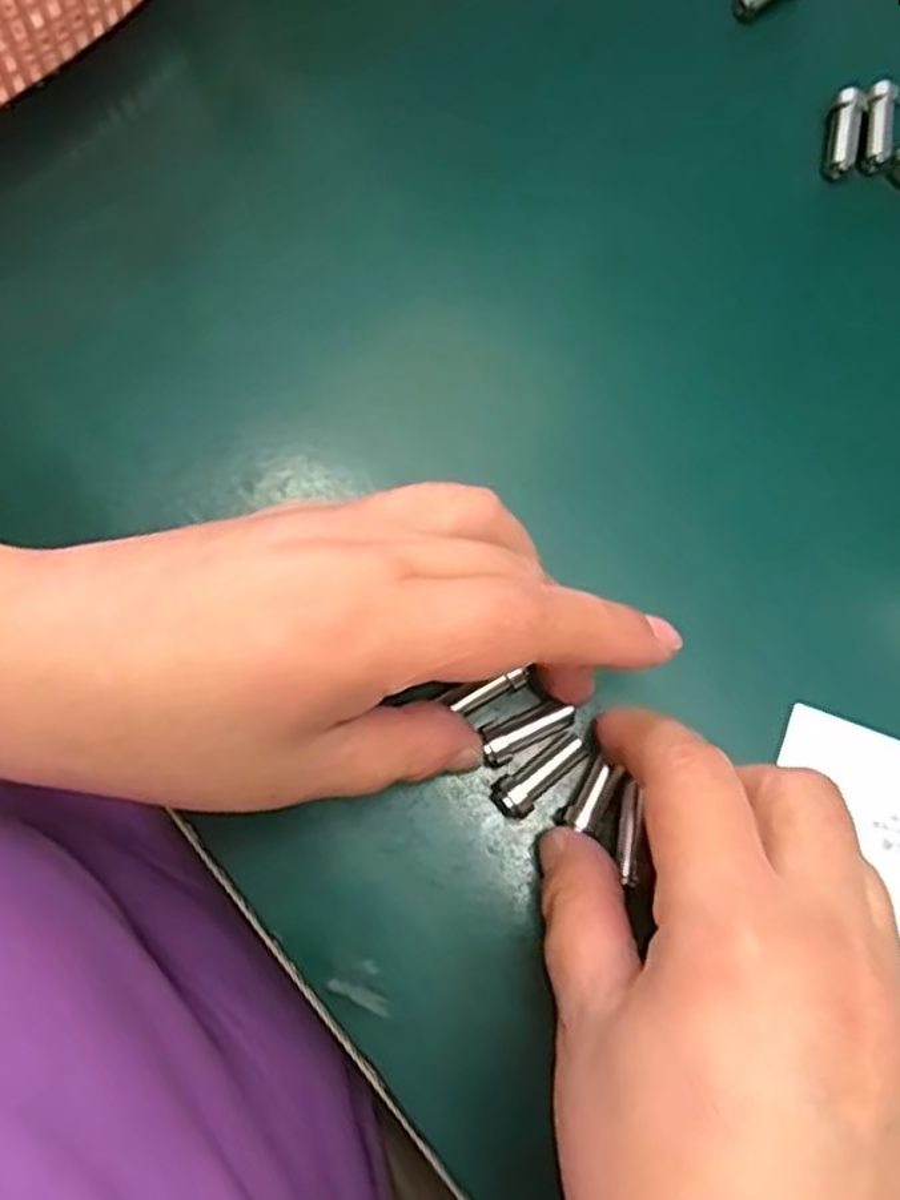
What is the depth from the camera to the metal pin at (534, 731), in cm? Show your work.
Edge pixels: (483, 751), (575, 712)
Actual size parallel to the image plane ≈ 2.7 cm
Size in the image = √((575 − 483)² + (751 − 712)²) = 100 px
Focal length ≈ 920 px
Distance from the camera = focal length × actual size ÷ size in the image = 920 × 2.7 ÷ 100 = 24.8 cm
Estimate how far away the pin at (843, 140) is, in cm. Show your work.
Edge pixels: (849, 86), (835, 181)
Actual size parallel to the image plane ≈ 3.0 cm
Size in the image = √((849 − 835)² + (181 − 86)²) = 96 px
Distance from the camera = focal length × actual size ÷ size in the image = 920 × 3.0 ÷ 96 = 28.8 cm
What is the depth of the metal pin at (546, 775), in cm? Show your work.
Edge pixels: (500, 813), (579, 734)
Actual size parallel to the image plane ≈ 2.9 cm
Size in the image = √((579 − 500)² + (813 − 734)²) = 112 px
Distance from the camera = focal length × actual size ÷ size in the image = 920 × 2.9 ÷ 112 = 23.8 cm
